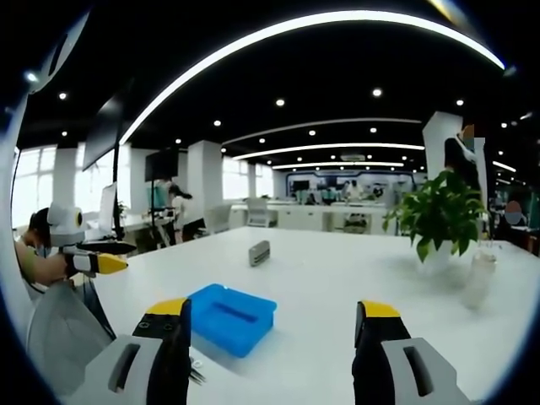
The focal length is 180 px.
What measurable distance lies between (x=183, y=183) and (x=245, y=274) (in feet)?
15.331

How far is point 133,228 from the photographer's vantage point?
5.324 feet

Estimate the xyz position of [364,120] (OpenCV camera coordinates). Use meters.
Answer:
(1.964, -2.067, 3.010)

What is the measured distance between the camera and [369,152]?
454.0 cm

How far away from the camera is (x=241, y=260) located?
681 millimetres

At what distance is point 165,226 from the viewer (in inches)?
84.13

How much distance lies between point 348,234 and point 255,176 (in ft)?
15.889

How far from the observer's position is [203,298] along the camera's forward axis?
345 mm

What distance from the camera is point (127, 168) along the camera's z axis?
3.066 meters

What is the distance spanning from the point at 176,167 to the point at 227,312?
184.5 cm

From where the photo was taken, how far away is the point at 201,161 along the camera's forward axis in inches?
155.51

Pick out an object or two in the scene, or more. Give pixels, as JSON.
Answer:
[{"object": "leafy green potted plant", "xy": [440, 215]}]

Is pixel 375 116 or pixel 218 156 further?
pixel 218 156

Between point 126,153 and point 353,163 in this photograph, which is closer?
point 126,153

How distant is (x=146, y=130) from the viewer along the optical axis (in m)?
3.032

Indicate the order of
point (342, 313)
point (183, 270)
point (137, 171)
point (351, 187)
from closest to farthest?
point (342, 313) → point (183, 270) → point (137, 171) → point (351, 187)

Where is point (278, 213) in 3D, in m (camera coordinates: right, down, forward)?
(0.121, -0.056, 3.079)

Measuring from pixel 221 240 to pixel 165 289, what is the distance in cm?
59.0
